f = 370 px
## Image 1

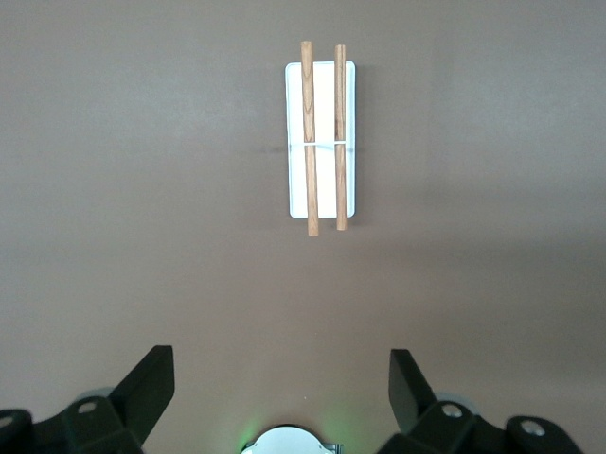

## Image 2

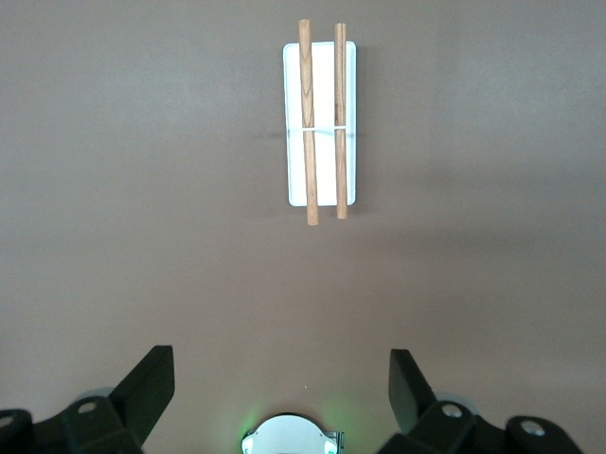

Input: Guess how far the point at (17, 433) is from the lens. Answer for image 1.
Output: ~96 mm
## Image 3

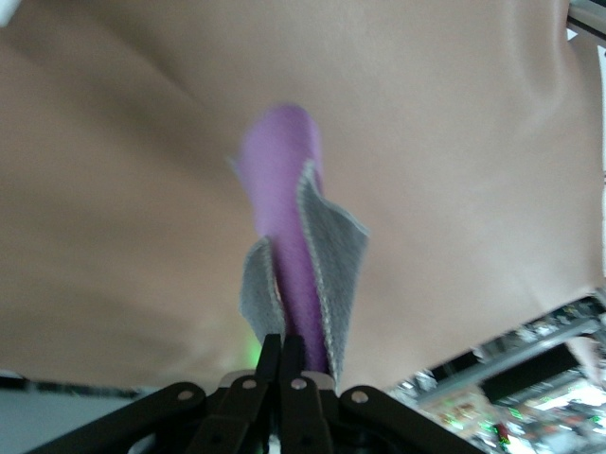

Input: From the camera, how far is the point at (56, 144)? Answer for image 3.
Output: ~424 mm
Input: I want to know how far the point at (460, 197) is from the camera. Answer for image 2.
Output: ~587 mm
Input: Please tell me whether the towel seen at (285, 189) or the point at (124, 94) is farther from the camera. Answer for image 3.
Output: The point at (124, 94)
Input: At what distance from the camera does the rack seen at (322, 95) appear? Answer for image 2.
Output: ~552 mm
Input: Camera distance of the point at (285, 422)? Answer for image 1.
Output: ~708 mm
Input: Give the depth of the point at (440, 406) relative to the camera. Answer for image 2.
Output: ~106 mm
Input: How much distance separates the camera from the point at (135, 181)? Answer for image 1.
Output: ~612 mm
